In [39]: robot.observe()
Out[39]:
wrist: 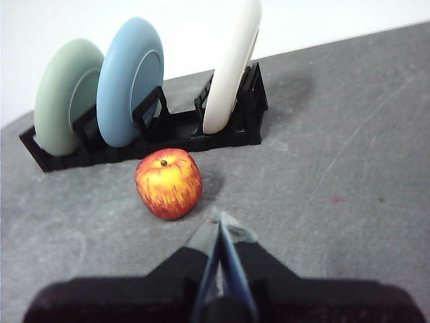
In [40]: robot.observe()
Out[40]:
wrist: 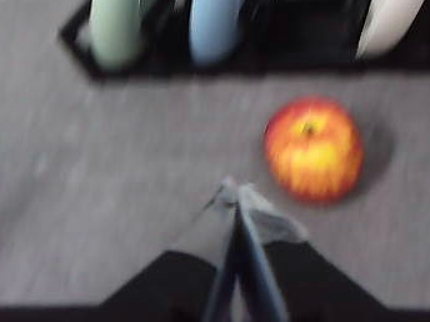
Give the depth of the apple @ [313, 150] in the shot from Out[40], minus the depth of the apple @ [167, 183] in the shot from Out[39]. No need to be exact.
7 cm
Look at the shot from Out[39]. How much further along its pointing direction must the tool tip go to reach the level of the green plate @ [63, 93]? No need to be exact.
32 cm
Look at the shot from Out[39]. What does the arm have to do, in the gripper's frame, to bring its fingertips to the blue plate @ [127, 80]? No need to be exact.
12 cm to the left / 3 cm up / 30 cm forward
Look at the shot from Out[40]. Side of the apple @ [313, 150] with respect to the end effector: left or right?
Right
